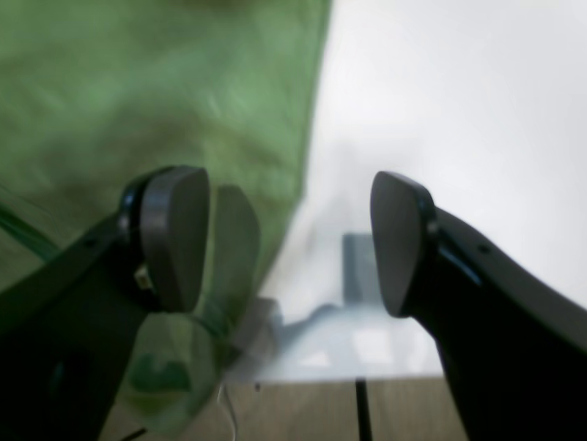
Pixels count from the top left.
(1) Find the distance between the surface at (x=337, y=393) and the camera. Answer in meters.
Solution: Roughly 0.889m
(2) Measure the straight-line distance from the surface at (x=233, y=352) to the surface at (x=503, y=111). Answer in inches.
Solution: Roughly 5.8in
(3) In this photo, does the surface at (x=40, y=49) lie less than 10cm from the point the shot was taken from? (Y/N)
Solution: N
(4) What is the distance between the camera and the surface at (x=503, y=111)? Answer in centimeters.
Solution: Roughly 12.1cm
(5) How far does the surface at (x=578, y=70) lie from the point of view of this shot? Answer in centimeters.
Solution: Roughly 11.5cm
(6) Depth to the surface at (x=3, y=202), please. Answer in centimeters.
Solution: Roughly 14.9cm
